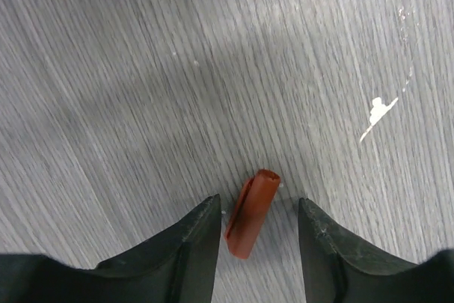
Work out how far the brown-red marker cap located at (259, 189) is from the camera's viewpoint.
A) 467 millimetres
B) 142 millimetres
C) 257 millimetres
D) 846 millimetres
B)
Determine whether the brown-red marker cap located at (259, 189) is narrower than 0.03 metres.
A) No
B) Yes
B)
